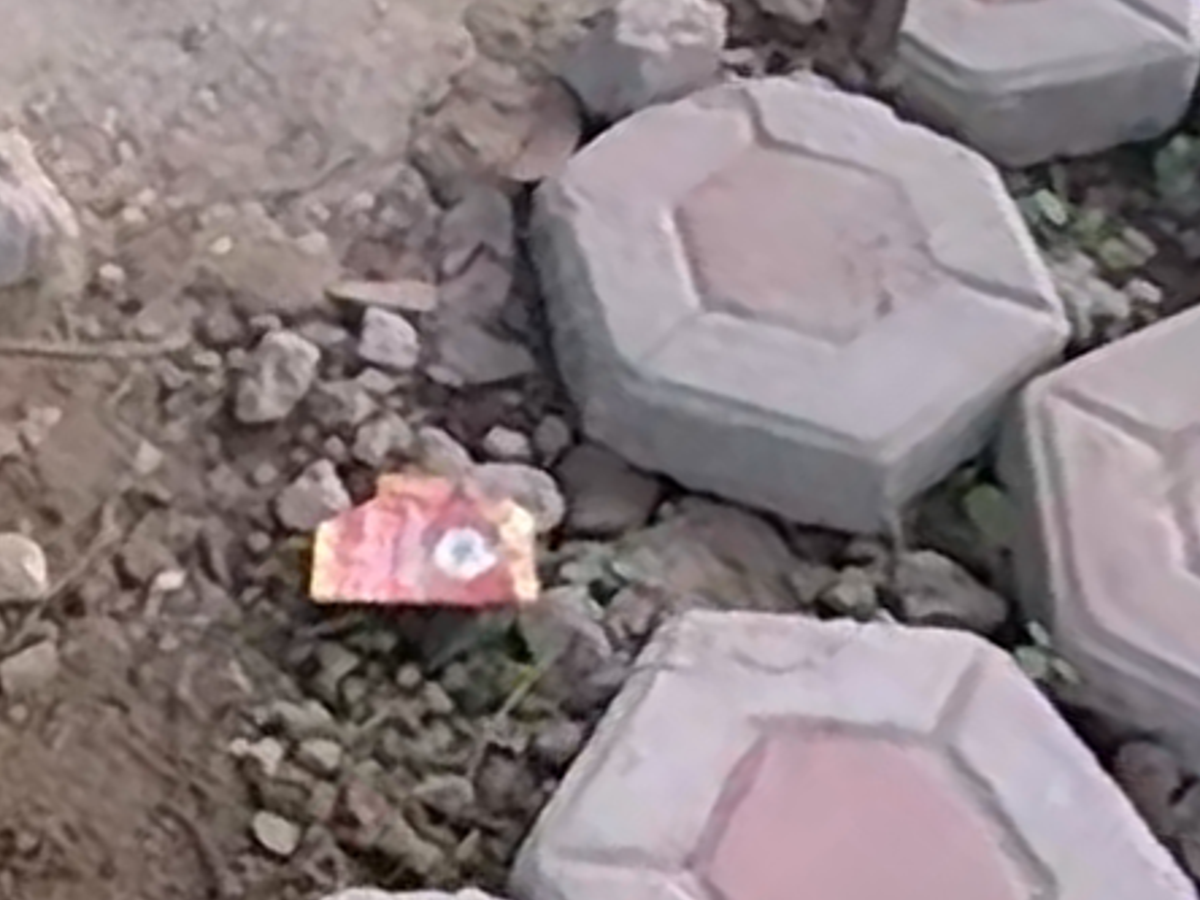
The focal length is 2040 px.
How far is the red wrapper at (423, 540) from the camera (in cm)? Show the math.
Endpoints: (313, 537), (537, 543)
True span ≈ 8.7 cm
Span in the image = √((537 − 313)² + (543 − 537)²) = 224 px
Distance = focal length × true span ÷ span in the image = 2040 × 8.7 ÷ 224 = 79.2 cm
